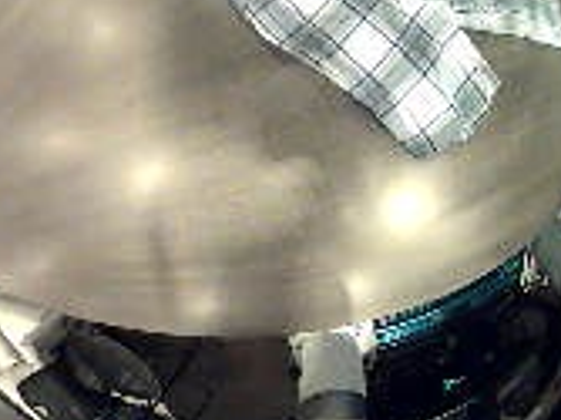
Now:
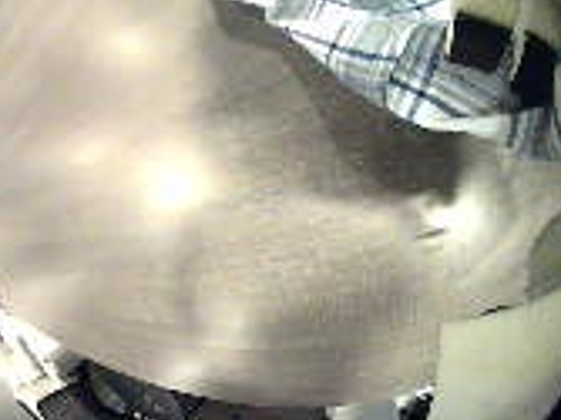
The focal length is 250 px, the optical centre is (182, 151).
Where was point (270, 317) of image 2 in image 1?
[235, 255]
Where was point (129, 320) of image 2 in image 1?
[113, 274]
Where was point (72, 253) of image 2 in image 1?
[61, 216]
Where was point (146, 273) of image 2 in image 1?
[130, 225]
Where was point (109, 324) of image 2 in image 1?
[94, 281]
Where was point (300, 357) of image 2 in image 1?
[262, 293]
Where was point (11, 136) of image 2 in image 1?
[3, 110]
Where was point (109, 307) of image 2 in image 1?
[94, 264]
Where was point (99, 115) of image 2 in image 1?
[93, 90]
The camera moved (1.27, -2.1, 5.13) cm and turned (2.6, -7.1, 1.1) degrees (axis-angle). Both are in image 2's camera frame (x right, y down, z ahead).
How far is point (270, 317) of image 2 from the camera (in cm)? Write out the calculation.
In image 1: (235, 255)
Lens distortion: too large to triangulate
Depth ≈ 17.5 cm
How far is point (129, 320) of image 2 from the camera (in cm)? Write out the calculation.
In image 1: (113, 274)
Lens distortion: too large to triangulate
Depth ≈ 26.2 cm
